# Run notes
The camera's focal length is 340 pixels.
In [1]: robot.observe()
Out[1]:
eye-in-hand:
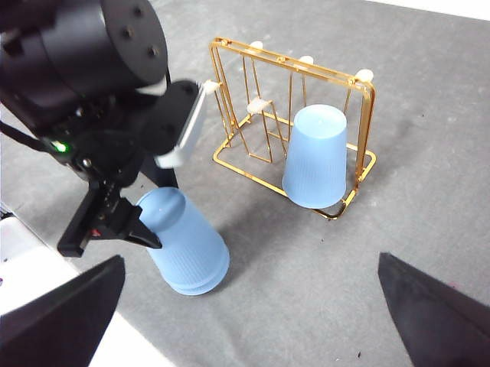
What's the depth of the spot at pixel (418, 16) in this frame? 698 mm
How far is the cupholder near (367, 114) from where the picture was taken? 375 mm
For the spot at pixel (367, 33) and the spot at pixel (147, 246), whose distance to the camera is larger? the spot at pixel (367, 33)
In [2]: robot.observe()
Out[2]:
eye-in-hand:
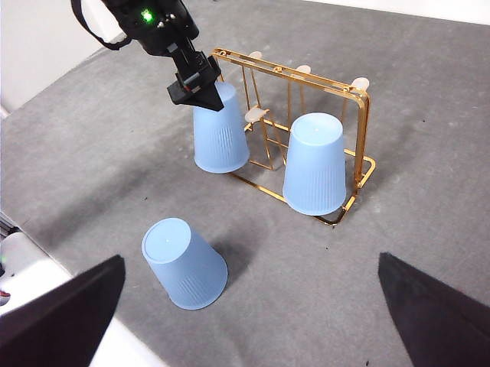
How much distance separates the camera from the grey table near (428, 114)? 549 mm
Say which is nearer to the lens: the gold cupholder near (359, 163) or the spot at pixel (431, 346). the spot at pixel (431, 346)
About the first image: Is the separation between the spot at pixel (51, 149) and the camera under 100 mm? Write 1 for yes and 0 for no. 0
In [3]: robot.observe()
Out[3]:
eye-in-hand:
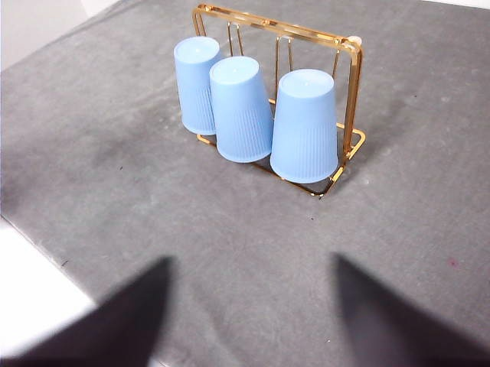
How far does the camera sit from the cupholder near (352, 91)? 364 mm
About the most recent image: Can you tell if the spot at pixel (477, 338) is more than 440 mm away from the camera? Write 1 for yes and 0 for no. 0
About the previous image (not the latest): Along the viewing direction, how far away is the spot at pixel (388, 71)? 631 mm
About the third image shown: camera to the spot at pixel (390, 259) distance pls 375 mm
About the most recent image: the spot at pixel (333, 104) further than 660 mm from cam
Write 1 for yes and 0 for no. 0
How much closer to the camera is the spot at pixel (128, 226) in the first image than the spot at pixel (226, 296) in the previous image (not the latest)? 146 mm
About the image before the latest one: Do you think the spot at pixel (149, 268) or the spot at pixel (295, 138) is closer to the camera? the spot at pixel (295, 138)
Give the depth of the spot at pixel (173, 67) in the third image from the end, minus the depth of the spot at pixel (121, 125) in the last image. 155 mm
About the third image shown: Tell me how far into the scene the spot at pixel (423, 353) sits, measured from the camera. 67 mm
